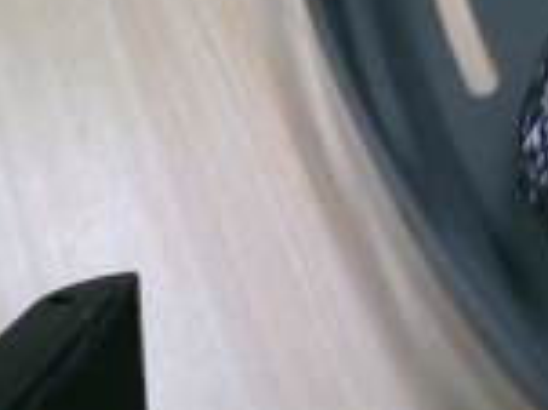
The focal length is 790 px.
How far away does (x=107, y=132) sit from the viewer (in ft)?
0.661

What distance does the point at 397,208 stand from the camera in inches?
6.97

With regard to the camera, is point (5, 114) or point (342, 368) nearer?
point (342, 368)

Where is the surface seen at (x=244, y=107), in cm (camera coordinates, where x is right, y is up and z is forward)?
(-0.6, 2.3, 19.4)

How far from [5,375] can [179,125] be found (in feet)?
0.416

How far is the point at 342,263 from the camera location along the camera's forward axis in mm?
177

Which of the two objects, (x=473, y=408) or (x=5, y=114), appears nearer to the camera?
(x=473, y=408)

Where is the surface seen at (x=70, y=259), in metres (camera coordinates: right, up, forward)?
(-0.048, -0.013, 0.195)

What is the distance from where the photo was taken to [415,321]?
16.9cm

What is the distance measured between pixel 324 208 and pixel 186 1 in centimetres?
6.6

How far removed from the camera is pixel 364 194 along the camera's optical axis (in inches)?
7.09

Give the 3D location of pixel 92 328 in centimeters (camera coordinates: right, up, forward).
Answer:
(-1.9, -1.3, 8.6)

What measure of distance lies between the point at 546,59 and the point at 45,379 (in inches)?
4.18

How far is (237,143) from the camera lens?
19.2cm

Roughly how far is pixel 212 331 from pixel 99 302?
0.302ft

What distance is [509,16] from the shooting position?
18.1 cm

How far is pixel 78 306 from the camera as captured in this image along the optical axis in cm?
9.0

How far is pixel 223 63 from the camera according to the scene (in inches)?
7.81

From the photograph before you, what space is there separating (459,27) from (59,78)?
0.331 ft

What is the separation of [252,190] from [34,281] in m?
0.058
